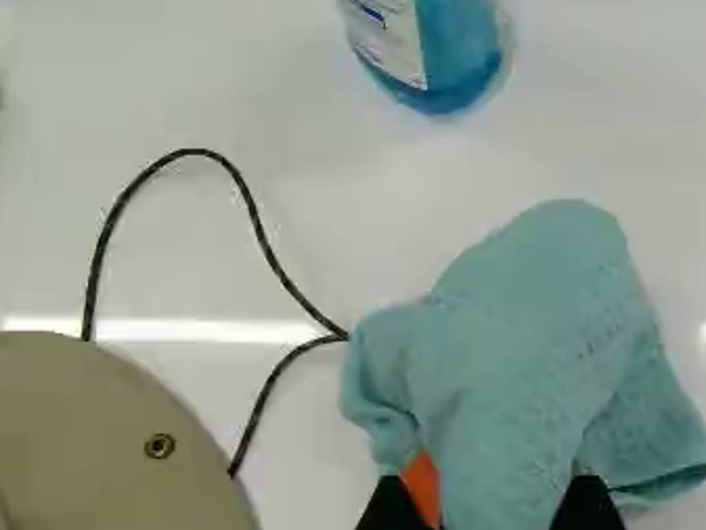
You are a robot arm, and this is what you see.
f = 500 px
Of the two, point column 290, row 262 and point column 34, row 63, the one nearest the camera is point column 290, row 262.
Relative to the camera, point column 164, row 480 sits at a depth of 0.24 meters.
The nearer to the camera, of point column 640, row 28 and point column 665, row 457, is point column 665, row 457.
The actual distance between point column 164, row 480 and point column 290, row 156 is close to 0.19 meters.
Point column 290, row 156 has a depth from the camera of 0.33 meters.
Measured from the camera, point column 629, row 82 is 0.28 meters away.
